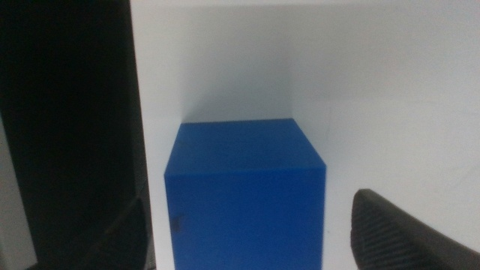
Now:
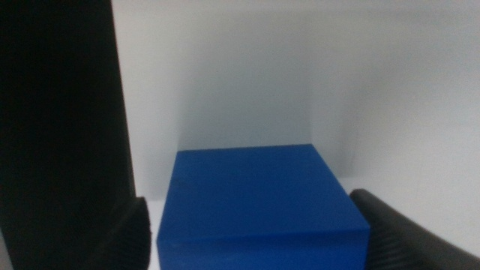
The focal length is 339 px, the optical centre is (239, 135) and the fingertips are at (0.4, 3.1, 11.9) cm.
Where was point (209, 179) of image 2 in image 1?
[206, 140]
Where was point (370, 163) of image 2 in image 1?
[343, 134]
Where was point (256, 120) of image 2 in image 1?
[246, 98]
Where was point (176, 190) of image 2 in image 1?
[179, 146]
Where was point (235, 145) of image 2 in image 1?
[229, 119]
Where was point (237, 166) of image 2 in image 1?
[229, 133]
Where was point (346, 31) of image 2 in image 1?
[318, 22]
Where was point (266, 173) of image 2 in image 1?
[252, 137]
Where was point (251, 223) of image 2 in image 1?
[236, 166]
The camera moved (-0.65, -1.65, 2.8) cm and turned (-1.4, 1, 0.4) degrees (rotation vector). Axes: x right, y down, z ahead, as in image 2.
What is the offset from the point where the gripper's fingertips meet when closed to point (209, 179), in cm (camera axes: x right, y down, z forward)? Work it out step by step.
In image 1: (206, 140)
Lens distortion: small
With the camera's turn undone = (206, 140) rotated by (1.4, -1, -0.4) degrees = (200, 132)
Shift in y = 132 - 179 = -47 px
Pixels from centre = 132 - 135 = -3 px
Depth = (focal length × move down - pixels from centre × move ahead) / shift = (339 × (-1.65) - (-3) × 2.8) / (-47) = (-559.35 - (-8.4)) / (-47) = -550.95 / (-47) = 11.7 cm
Right of the camera = (x - centre x) × depth / focal length = (209 - 239) × 11.7 / 339 = -1.0 cm
Down from the camera = (y - centre y) × depth / focal length = (179 - 135) × 11.7 / 339 = 1.5 cm
From the fingertips = (right, down, depth) - fingertips = (-1.0, 1.5, 11.7) - (0.4, 3.1, 11.9) = (-1.4, -1.6, -0.2) cm
Would closing now pinch that exact spot? maybe
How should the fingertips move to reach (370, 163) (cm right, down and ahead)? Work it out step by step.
In image 1: (343, 134)
Lens distortion: small
With the camera's turn undone = (343, 134) rotated by (1.4, -1, -0.4) degrees = (337, 125)
Shift in y = 125 - 163 = -38 px
Pixels from centre = 125 - 135 = -10 px
Depth = (focal length × move down - pixels from centre × move ahead) / shift = (339 × (-1.65) - (-10) × 2.8) / (-38) = (-559.35 - (-28)) / (-38) = -531.35 / (-38) = 14.0 cm
Right of the camera = (x - centre x) × depth / focal length = (370 - 239) × 14.0 / 339 = 5.4 cm
Down from the camera = (y - centre y) × depth / focal length = (163 - 135) × 14.0 / 339 = 1.2 cm
From the fingertips = (right, down, depth) - fingertips = (5.4, 1.2, 14.0) - (0.4, 3.1, 11.9) = (5.0, -1.9, 2.1) cm
Would closing now pinch that exact spot? no
